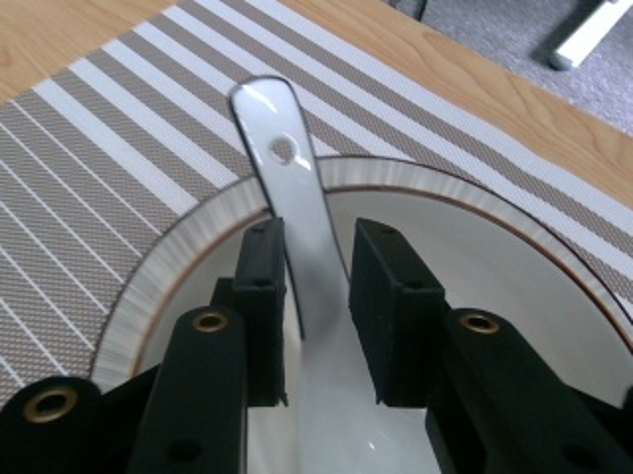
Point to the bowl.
(x=184, y=259)
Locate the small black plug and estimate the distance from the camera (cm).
I can't tell, because I don't see any small black plug.
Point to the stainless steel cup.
I don't see the stainless steel cup anywhere in the frame.
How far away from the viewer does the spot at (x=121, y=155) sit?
20.1 cm.
